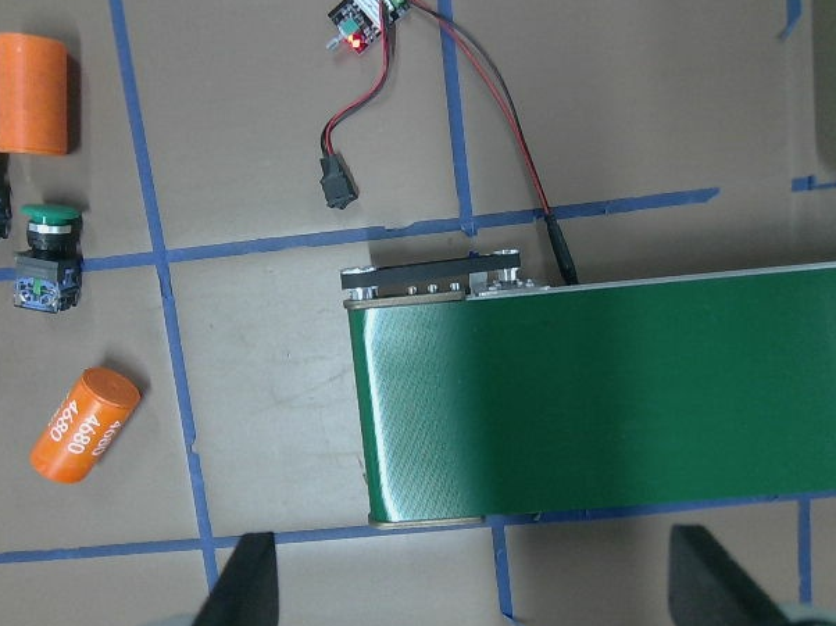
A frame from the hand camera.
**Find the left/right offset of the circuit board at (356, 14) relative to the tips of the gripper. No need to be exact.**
6 cm to the left to line up with the circuit board at (356, 14).

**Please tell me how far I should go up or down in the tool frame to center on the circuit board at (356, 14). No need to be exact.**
Go 24 cm up.

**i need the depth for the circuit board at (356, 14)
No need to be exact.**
Roughly 46 cm from the viewpoint.

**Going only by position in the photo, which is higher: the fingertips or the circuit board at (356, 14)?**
In the photo, the circuit board at (356, 14) appears higher than the fingertips.

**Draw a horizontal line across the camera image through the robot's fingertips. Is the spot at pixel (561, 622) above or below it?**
In the camera image, the spot at pixel (561, 622) is below the robot's fingertips.

